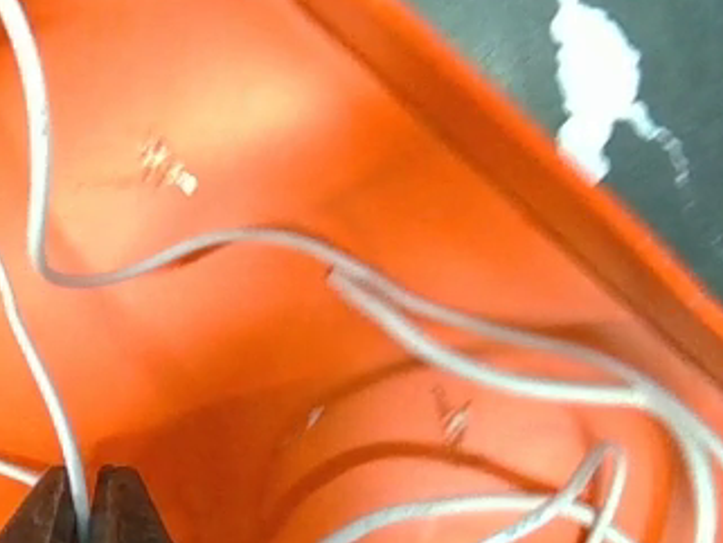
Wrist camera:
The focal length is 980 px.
distance from the orange tray @ x=239, y=70 to the point at x=323, y=300 is roughly 0.037 metres
The camera is separated from the orange tray @ x=239, y=70 by 0.152 metres.
Relative to the camera, the point at x=325, y=444 sits at a depth of 0.156 metres.
The range from the camera to the point at x=161, y=127 is 0.152 metres.
The point at x=697, y=523 lies at roughly 0.159 metres from the camera.
The camera is separated from the point at x=248, y=388 by 0.155 metres.
Straight-line distance, the point at x=266, y=440 to the point at x=697, y=523: 0.066 metres.
